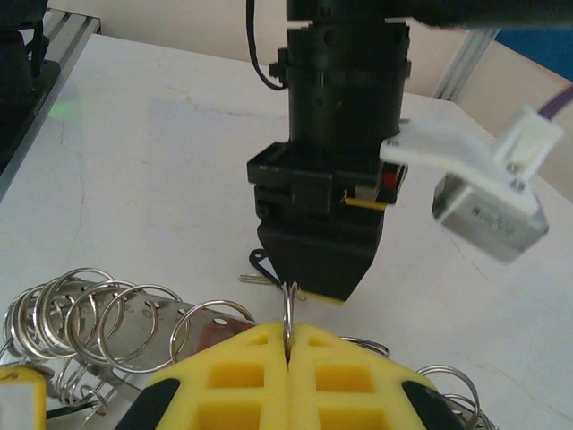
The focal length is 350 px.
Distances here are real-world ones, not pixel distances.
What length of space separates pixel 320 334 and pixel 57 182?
0.956 ft

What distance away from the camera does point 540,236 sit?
14.7 centimetres

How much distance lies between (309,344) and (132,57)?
1.787ft

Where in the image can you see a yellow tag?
[18,394]

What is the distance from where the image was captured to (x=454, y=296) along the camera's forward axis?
312 millimetres

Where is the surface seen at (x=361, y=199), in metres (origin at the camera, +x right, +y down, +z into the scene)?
(0.033, -0.007, 0.152)

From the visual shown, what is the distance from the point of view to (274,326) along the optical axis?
0.285 feet

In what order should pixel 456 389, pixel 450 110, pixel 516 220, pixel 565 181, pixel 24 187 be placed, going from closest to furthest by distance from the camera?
pixel 516 220 → pixel 456 389 → pixel 24 187 → pixel 565 181 → pixel 450 110

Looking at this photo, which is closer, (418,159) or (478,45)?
(418,159)

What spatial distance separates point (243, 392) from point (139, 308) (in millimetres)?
80

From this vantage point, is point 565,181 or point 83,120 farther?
point 565,181

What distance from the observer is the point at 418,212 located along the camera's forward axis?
1.311 feet

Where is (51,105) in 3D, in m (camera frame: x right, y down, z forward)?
(-0.247, -0.116, 0.368)

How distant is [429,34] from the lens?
28.25 inches

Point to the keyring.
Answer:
[288,309]

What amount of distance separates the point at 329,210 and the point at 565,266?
38.9 centimetres

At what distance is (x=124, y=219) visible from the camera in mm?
280

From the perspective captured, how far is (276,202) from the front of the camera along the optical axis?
0.559 ft

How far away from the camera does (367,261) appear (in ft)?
0.531
